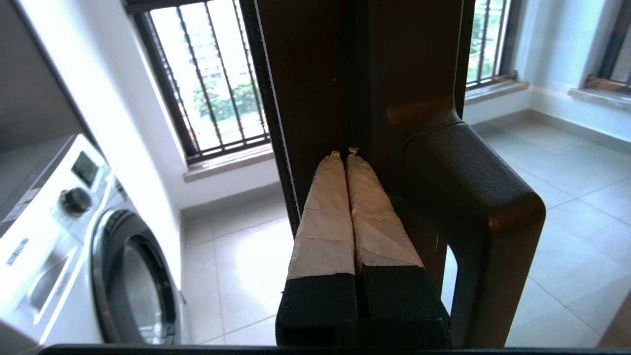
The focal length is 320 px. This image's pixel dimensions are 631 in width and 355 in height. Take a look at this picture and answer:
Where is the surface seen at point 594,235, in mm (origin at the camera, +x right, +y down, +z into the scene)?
(1257, 232, 1444)

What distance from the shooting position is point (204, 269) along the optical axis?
1548 mm

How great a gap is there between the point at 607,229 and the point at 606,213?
0.388 ft

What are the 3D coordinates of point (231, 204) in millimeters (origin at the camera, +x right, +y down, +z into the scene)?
(-532, 125, 1931)

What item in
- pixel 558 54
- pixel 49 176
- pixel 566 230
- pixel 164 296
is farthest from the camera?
pixel 558 54

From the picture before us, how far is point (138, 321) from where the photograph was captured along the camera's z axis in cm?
88.9

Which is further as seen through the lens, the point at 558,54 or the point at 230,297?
the point at 558,54

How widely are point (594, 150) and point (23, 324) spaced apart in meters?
2.679

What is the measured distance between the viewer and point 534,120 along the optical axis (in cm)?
232.5

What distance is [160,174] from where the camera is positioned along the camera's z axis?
1705 mm

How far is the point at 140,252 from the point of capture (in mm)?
1016

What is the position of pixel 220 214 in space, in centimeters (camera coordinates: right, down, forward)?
(-59.1, 18.2, 189.4)

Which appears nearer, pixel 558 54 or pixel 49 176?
pixel 49 176

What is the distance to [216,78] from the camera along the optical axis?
1.697 meters

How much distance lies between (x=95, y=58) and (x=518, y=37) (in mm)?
2615

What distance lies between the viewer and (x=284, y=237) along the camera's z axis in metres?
1.664

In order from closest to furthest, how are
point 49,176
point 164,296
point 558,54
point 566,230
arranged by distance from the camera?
point 49,176 < point 164,296 < point 566,230 < point 558,54

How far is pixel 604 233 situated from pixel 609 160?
0.704 m

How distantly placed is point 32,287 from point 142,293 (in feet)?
1.525

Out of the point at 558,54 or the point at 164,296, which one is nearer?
the point at 164,296

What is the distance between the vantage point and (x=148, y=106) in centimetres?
157.9

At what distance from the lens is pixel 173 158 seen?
1735 mm

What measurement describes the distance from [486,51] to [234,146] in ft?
6.449
